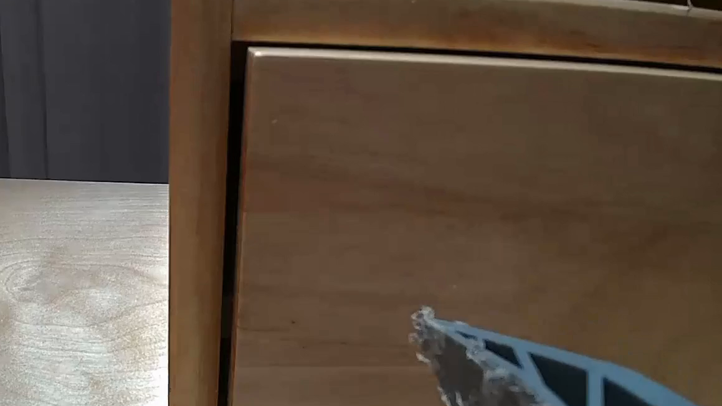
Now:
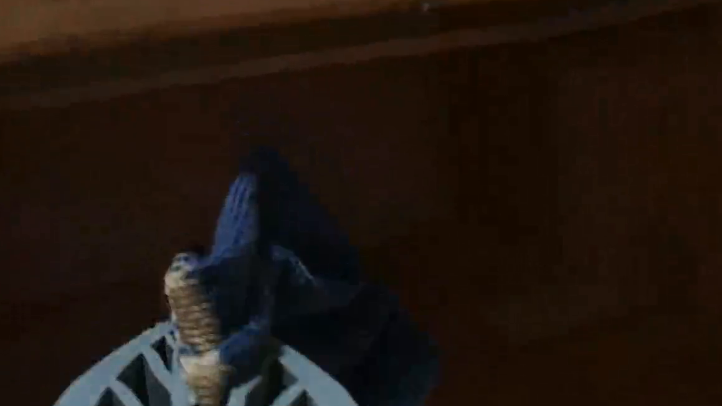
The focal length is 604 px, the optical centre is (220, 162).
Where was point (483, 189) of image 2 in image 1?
out of view
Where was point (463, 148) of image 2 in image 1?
out of view
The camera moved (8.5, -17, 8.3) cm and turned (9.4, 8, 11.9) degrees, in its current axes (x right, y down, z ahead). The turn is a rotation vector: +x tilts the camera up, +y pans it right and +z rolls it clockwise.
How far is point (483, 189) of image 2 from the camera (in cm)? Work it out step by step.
Same point in image 1: out of view, so can't triangulate
Estimated depth ~ 44.3 cm
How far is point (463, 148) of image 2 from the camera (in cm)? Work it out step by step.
Same point in image 1: out of view, so can't triangulate
Estimated depth ~ 46.6 cm
